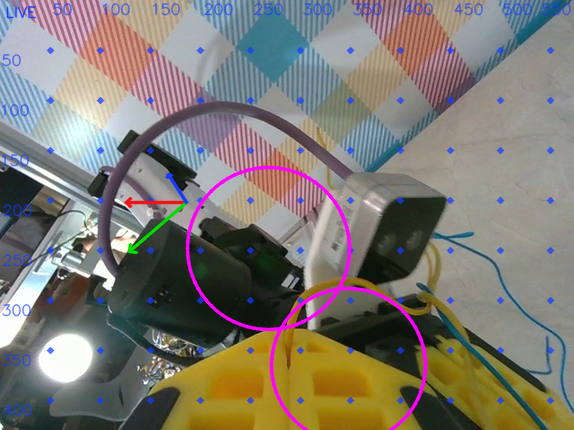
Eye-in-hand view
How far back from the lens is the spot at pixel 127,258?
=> 202 millimeters
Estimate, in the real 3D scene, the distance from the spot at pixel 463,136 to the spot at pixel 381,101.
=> 164 millimeters
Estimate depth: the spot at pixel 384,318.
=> 152 millimeters
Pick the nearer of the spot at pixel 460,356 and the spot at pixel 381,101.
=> the spot at pixel 460,356
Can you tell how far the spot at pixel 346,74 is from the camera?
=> 620 millimeters
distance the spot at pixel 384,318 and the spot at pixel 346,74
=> 557 millimeters
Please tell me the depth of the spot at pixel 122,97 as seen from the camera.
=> 593 millimeters
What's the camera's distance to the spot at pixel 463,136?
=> 565 millimeters
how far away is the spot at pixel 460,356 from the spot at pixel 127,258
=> 174 millimeters
